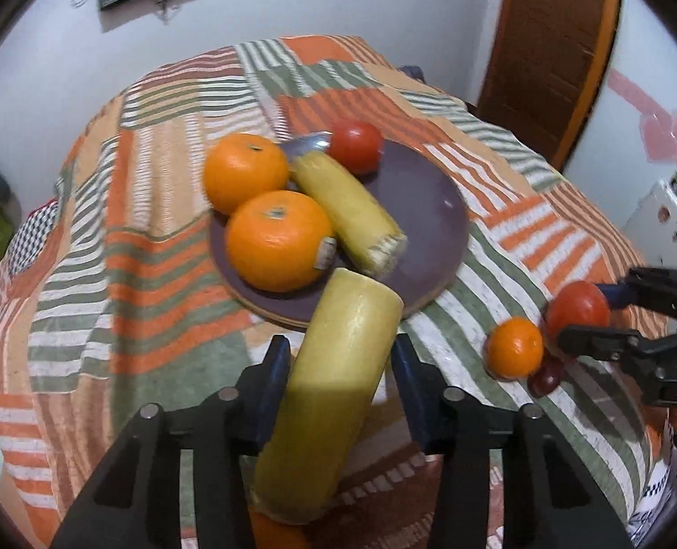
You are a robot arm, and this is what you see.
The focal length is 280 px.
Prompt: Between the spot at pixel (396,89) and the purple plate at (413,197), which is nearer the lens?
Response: The purple plate at (413,197)

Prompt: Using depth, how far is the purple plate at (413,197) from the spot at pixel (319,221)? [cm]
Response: 9.9 cm

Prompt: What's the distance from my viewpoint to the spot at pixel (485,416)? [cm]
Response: 6.3 cm

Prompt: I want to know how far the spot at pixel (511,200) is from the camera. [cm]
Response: 21.5 cm

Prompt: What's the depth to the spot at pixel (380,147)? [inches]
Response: 8.2 in

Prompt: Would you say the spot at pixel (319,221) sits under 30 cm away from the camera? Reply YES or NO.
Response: YES

